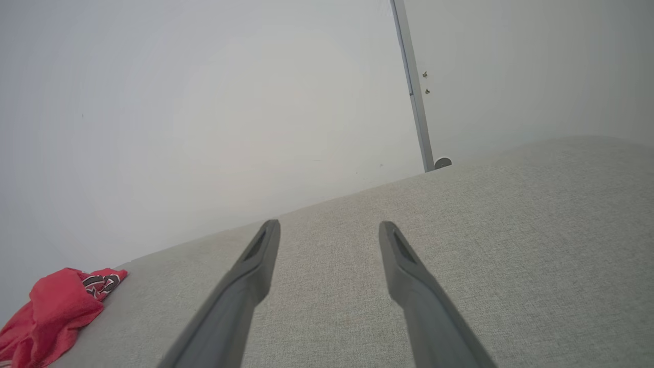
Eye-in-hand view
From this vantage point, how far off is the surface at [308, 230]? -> 38.0 centimetres
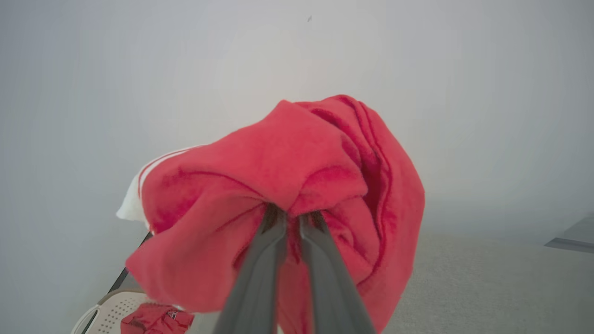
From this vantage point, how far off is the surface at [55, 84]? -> 54.0 centimetres
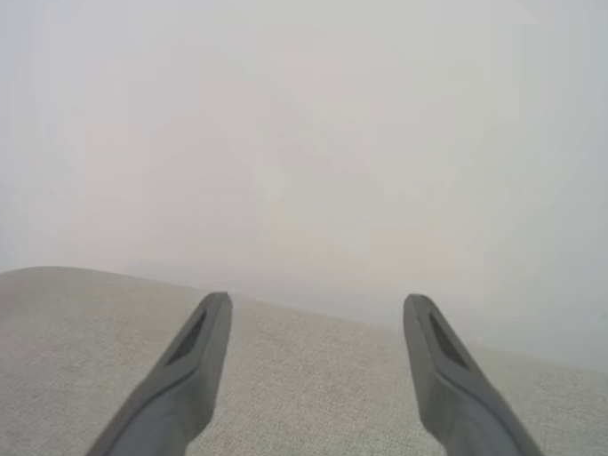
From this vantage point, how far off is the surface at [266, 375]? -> 32.5 centimetres
